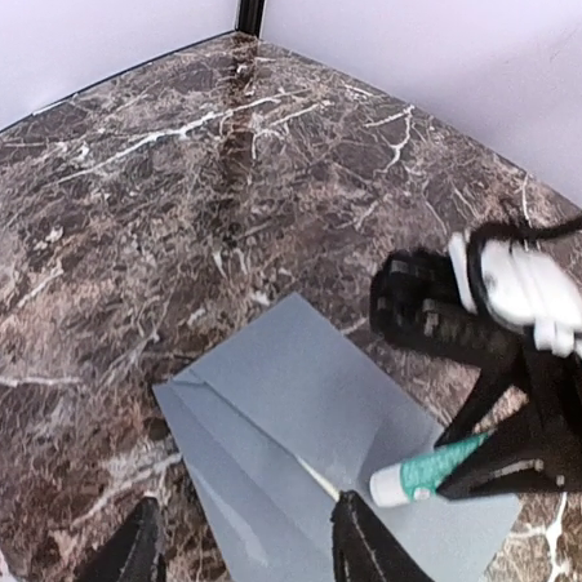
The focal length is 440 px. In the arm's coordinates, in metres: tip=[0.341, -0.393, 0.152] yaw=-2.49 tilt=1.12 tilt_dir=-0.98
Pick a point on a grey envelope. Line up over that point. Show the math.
Grey envelope: pixel (285, 390)
Going straight down, the gripper lands at: (216, 555)
Error right in the picture ≈ 0.040 m
Error up in the picture ≈ 0.099 m
Picture right, in the arm's axes = (cos(yaw), sin(yaw)) = (cos(-2.49), sin(-2.49)) = (-0.795, -0.606)
Picture up, in the arm's axes = (-sin(yaw), cos(yaw)) = (0.606, -0.795)
Move = error right × picture right + error up × picture up = 0.040 × (-0.795, -0.606) + 0.099 × (0.606, -0.795) = (0.028, -0.103) m
Goal = tip + move = (0.341, -0.393) + (0.028, -0.103) = (0.369, -0.496) m
Distance to move = √(0.028² + (-0.103)²) = 0.107 m
Lined up already (within 0.02 m)? 0.107 ≥ 0.02, so no
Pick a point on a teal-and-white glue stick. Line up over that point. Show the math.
Teal-and-white glue stick: pixel (412, 480)
Going straight down, the gripper lands at: (216, 555)
Error right in the picture ≈ 0.096 m
Error up in the picture ≈ 0.030 m
Picture right, in the arm's axes = (cos(yaw), sin(yaw)) = (cos(-2.49), sin(-2.49)) = (-0.795, -0.606)
Picture up, in the arm's axes = (-sin(yaw), cos(yaw)) = (0.606, -0.795)
Move = error right × picture right + error up × picture up = 0.096 × (-0.795, -0.606) + 0.030 × (0.606, -0.795) = (-0.058, -0.082) m
Goal = tip + move = (0.341, -0.393) + (-0.058, -0.082) = (0.283, -0.475) m
Distance to move = √((-0.058)² + (-0.082)²) = 0.100 m
Lined up already (within 0.02 m)? 0.100 ≥ 0.02, so no
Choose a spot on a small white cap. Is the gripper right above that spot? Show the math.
Small white cap: pixel (386, 487)
Going straight down, the gripper lands at: (216, 555)
Error right in the picture ≈ 0.090 m
Error up in the picture ≈ 0.033 m
Picture right, in the arm's axes = (cos(yaw), sin(yaw)) = (cos(-2.49), sin(-2.49)) = (-0.795, -0.606)
Picture up, in the arm's axes = (-sin(yaw), cos(yaw)) = (0.606, -0.795)
Move = error right × picture right + error up × picture up = 0.090 × (-0.795, -0.606) + 0.033 × (0.606, -0.795) = (-0.052, -0.081) m
Goal = tip + move = (0.341, -0.393) + (-0.052, -0.081) = (0.289, -0.474) m
Distance to move = √((-0.052)² + (-0.081)²) = 0.096 m
Lined up (within 0.02 m)? 0.096 ≥ 0.02, so no
